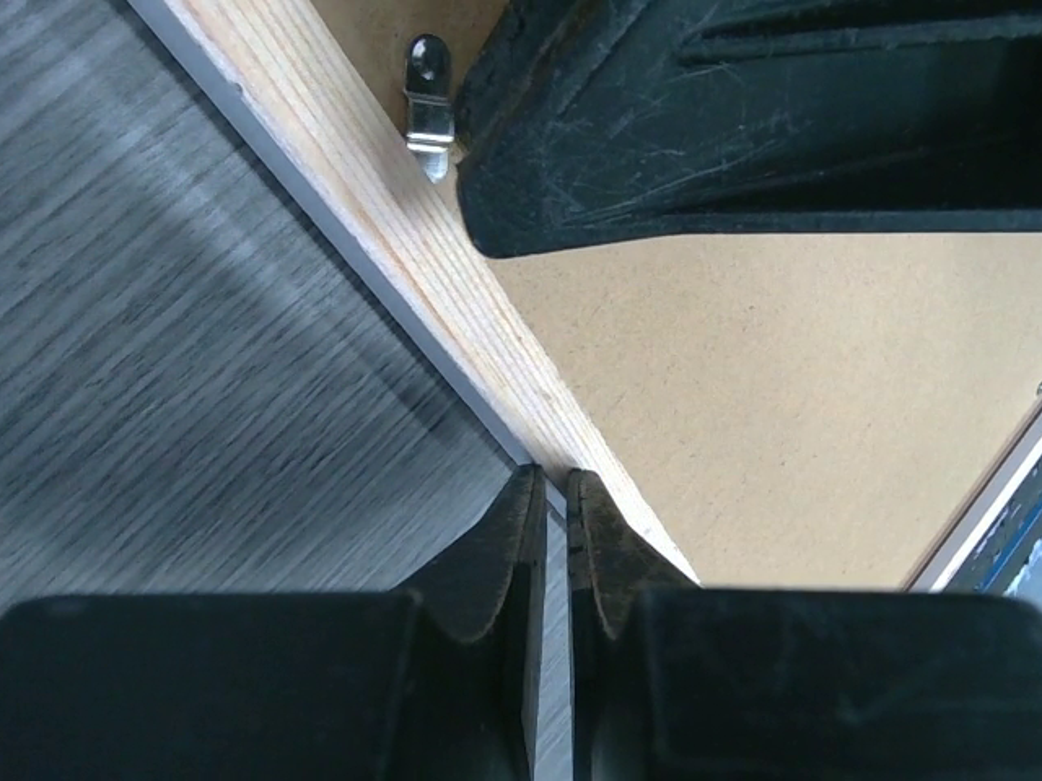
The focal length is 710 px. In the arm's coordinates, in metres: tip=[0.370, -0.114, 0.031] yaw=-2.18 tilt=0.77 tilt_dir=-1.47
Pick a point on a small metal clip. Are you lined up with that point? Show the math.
Small metal clip: at (427, 57)
Spot straight below the gripper: (515, 454)
Gap right in the image ≈ -0.021 m
Gap up in the image ≈ 0.081 m
Image right, in the arm's axes = (cos(yaw), sin(yaw)) = (cos(-2.18), sin(-2.18)) = (-0.572, -0.820)
Image up, in the arm's axes = (-sin(yaw), cos(yaw)) = (0.820, -0.572)
Move = gap right × image right + gap up × image up = -0.021 × (-0.572, -0.820) + 0.081 × (0.820, -0.572) = (0.078, -0.029) m
Target = tip + move = (0.370, -0.114) + (0.078, -0.029) = (0.448, -0.143) m
Length of the move = √(0.078² + (-0.029)²) = 0.083 m
Lined up (within 0.02 m)? 0.083 ≥ 0.02, so no
